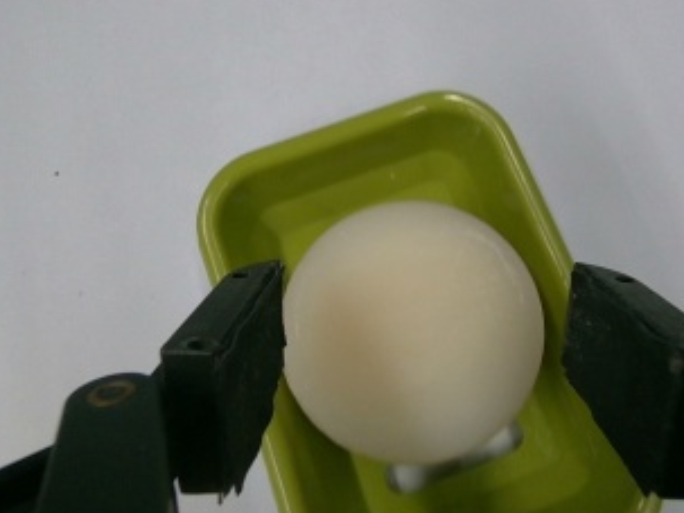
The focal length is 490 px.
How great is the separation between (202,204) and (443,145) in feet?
0.240

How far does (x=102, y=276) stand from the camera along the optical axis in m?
0.173

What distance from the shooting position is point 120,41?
0.196 metres

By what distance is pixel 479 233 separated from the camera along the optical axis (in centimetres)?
11.7

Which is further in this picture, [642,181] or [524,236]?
[642,181]

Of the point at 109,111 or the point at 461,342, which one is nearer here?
the point at 461,342

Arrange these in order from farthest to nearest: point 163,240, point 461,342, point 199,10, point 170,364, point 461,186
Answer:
point 199,10
point 163,240
point 461,186
point 461,342
point 170,364

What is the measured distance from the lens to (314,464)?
0.419 ft

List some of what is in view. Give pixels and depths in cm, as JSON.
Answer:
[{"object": "ball", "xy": [411, 326], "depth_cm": 11.2}]

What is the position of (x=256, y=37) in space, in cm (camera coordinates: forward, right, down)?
(19.1, -3.3, -8.4)

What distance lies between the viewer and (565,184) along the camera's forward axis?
6.54 inches

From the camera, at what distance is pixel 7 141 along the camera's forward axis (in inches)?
7.45

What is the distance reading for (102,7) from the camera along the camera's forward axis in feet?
0.657

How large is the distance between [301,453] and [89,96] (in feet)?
0.506

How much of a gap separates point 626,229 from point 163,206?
16.1 cm

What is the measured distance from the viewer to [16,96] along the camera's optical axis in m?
0.194

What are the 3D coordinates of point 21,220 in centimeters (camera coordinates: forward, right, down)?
(18.1, -11.3, -1.3)

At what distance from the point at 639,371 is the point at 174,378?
0.067 metres
